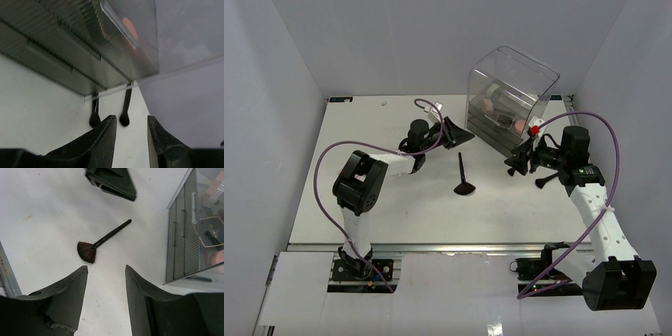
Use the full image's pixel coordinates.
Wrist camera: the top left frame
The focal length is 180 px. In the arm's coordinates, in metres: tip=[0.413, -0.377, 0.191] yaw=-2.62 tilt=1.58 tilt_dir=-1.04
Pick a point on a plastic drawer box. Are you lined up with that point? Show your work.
Plastic drawer box: pixel (76, 41)
Spot straight below the gripper: (6, 154)
Offset right in the image: about -0.035 m (as if seen from straight overhead; perspective puts the point's pixel right of the landing spot)
Offset up in the image: about 0.108 m
Image right, in the arm's axes = (cos(yaw), sin(yaw)) = (cos(-2.62), sin(-2.62)) = (-0.867, -0.498)
Image up, in the arm's axes = (-sin(yaw), cos(yaw)) = (0.498, -0.867)
Move = offset right * image right + offset up * image up = -0.035 * (-0.867, -0.498) + 0.108 * (0.498, -0.867) = (0.084, -0.076) m
Goal = tip + move = (0.413, -0.377) + (0.084, -0.076) = (0.497, -0.453) m
Distance to move = sqrt(0.084^2 + (-0.076)^2) = 0.113 m
Lined up (within 0.02 m)? 0.113 >= 0.02, so no
